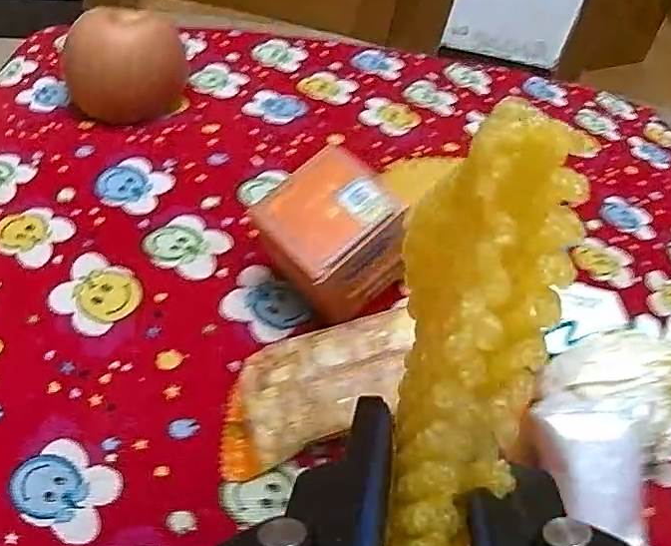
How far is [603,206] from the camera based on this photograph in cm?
35.8

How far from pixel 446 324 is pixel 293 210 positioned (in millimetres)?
133

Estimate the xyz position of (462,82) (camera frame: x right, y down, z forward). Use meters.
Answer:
(0.093, -0.145, 0.441)

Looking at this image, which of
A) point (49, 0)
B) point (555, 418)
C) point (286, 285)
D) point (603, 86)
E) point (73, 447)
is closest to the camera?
point (555, 418)

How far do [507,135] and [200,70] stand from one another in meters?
0.333

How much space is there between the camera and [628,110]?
1.595 feet

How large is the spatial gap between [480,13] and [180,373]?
154.0 centimetres

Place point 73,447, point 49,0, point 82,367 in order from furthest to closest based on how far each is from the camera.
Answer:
point 49,0 → point 82,367 → point 73,447

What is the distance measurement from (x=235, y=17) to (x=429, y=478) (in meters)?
1.857

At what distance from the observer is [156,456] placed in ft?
0.645

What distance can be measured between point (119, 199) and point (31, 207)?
0.146ft

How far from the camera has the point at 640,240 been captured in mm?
339

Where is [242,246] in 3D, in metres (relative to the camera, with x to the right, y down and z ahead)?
(-0.042, -0.012, 0.276)

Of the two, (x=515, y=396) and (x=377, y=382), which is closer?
(x=515, y=396)

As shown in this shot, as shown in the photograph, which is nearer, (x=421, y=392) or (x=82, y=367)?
(x=421, y=392)

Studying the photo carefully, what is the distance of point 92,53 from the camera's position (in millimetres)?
299

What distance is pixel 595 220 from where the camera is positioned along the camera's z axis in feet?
1.131

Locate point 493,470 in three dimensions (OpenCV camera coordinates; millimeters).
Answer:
(23, 30, 88)

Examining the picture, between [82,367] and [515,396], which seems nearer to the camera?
[515,396]

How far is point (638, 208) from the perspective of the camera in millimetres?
367

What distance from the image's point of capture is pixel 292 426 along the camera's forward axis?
0.200 m

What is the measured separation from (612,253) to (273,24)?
1.624 meters

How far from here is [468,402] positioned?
3.59 inches
